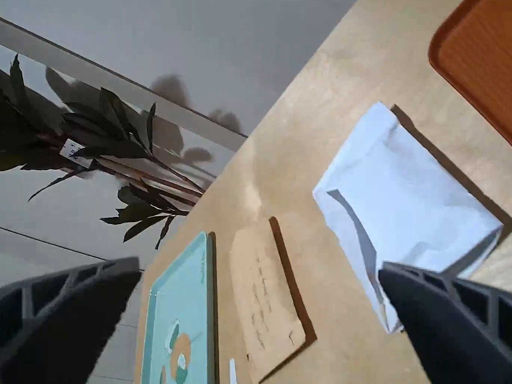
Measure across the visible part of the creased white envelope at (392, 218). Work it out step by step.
Physical size ≈ 10.7 cm
Opposite edges: (349, 261), (443, 168)
Size in the image = √((443 - 349)² + (261 - 168)²) = 132 px
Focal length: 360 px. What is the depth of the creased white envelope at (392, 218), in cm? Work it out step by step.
Distance from the camera = focal length · physical size / size in the image = 360 · 10.7 / 132 = 29.2 cm
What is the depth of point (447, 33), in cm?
32.6
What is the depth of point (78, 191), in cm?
201.1
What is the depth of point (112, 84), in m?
1.557
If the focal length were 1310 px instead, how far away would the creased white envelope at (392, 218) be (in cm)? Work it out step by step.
Distance from the camera = focal length · physical size / size in the image = 1310 · 10.7 / 132 = 106.2 cm
